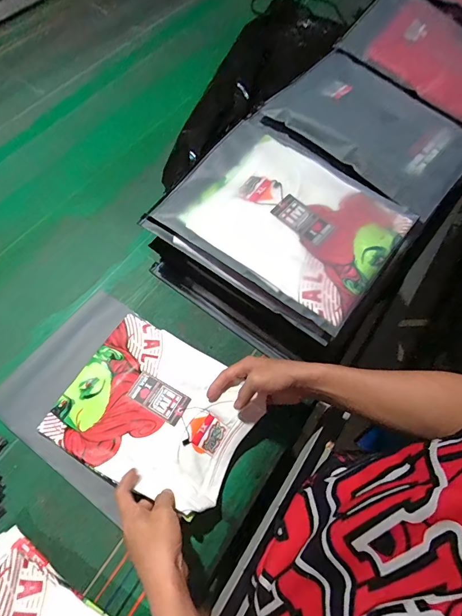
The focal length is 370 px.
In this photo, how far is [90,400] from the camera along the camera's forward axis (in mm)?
565

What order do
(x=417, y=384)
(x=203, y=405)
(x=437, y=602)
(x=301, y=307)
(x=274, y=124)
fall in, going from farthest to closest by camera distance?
(x=274, y=124) → (x=203, y=405) → (x=301, y=307) → (x=417, y=384) → (x=437, y=602)

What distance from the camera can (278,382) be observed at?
493 mm

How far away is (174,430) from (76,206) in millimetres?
492

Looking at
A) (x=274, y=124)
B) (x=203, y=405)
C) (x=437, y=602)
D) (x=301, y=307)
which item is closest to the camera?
(x=437, y=602)

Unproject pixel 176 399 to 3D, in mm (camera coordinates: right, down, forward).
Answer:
(-85, 142, 570)

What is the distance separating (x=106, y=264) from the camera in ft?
2.306

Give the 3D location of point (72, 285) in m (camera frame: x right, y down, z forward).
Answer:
(-0.294, -0.041, 0.681)

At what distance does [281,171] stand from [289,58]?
539mm

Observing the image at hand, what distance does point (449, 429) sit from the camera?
1.444ft

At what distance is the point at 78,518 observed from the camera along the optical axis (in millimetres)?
524

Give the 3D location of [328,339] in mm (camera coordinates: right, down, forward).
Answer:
(136, 44, 518)

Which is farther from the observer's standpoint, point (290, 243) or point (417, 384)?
point (290, 243)

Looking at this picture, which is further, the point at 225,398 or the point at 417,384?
the point at 225,398

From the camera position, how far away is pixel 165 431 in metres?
0.550

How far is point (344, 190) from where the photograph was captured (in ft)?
1.915

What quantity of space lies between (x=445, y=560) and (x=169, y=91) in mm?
999

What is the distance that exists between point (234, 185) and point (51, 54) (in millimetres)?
754

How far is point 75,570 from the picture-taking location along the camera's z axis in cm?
48.3

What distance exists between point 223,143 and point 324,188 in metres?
0.199

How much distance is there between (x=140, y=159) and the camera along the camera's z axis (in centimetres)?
80.9

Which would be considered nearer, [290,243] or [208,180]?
[290,243]

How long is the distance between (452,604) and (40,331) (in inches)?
25.26
